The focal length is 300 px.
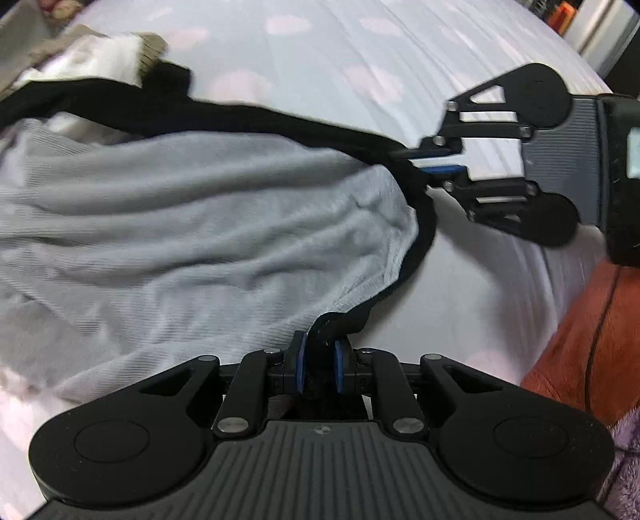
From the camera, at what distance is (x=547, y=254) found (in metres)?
0.235

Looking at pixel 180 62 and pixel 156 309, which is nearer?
pixel 156 309

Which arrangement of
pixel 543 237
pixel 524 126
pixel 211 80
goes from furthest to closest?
pixel 211 80
pixel 543 237
pixel 524 126

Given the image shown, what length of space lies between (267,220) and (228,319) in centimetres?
7.4

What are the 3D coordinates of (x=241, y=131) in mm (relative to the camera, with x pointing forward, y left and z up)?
(225, 67, 115)

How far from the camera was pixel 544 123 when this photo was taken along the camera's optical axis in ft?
0.466

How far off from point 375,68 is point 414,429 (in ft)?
1.187

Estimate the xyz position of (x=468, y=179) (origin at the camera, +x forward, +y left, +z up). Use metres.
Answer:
(0.206, -0.114, 0.070)

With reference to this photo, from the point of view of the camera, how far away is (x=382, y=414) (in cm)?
6.5

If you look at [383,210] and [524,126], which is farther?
[383,210]

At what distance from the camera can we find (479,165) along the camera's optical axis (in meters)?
0.260

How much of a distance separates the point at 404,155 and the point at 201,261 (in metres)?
0.177

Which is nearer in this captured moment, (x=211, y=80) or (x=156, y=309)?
(x=156, y=309)

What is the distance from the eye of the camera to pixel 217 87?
0.268 metres

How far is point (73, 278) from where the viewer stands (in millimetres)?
170

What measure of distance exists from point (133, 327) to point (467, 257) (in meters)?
0.260

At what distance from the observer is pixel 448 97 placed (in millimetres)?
287

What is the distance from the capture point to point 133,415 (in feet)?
0.183

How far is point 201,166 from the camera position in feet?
0.685

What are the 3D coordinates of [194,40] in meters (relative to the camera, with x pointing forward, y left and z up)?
(0.303, 0.180, 0.324)

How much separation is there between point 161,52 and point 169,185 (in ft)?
0.823

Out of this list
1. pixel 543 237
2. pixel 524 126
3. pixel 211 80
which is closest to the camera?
pixel 524 126

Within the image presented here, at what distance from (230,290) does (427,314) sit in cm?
14.2
